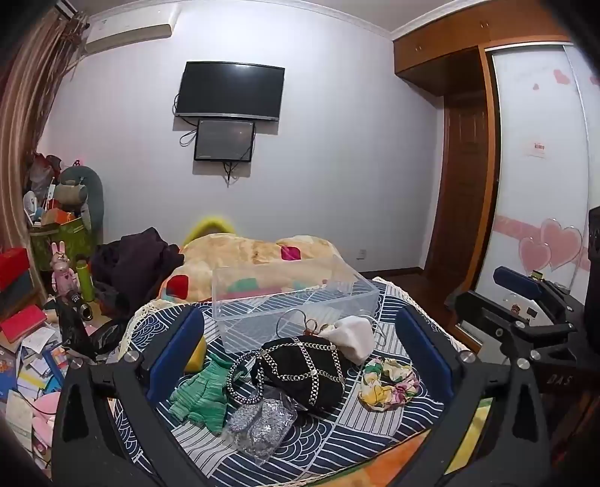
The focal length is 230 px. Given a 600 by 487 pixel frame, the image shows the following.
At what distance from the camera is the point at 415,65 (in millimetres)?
1386

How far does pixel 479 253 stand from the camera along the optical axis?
110.2 cm

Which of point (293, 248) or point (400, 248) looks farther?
point (400, 248)

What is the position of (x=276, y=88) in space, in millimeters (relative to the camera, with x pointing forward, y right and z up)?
(1374, -171, 1097)

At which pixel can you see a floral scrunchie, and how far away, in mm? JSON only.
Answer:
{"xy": [389, 381], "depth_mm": 248}

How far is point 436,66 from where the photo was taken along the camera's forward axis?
4.178 feet

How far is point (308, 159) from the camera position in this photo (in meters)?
1.680

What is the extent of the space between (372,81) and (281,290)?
204.8cm

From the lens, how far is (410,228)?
221.7 cm

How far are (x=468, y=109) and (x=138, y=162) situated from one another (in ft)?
9.681

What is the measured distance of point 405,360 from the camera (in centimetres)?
29.4

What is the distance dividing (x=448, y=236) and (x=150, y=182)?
106.17 inches

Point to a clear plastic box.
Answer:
[292,299]

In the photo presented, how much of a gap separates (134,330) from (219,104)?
1.485m

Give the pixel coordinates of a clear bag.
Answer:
[260, 423]

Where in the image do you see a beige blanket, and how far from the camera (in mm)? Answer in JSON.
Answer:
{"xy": [255, 254], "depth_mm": 889}

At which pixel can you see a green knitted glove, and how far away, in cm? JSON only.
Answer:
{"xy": [200, 393], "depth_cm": 20.6}

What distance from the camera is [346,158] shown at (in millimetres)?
1773

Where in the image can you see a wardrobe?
(540,187)

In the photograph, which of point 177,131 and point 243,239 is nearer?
point 243,239

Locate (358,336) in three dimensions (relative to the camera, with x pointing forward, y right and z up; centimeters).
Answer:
(28.9, 8.0, -12.8)

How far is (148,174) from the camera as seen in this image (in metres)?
1.329

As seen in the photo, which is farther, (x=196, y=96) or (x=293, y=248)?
(x=196, y=96)
